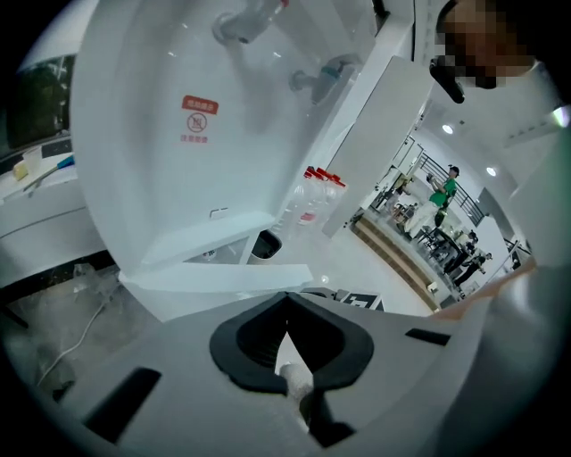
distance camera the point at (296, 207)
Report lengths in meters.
0.626 m, roughly.
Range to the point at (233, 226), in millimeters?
It's 217 mm away.
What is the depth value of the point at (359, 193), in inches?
40.6 in or so.
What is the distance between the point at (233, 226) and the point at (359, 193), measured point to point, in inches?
roughly 43.7 in
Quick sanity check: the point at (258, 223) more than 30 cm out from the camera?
no
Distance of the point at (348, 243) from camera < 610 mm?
no
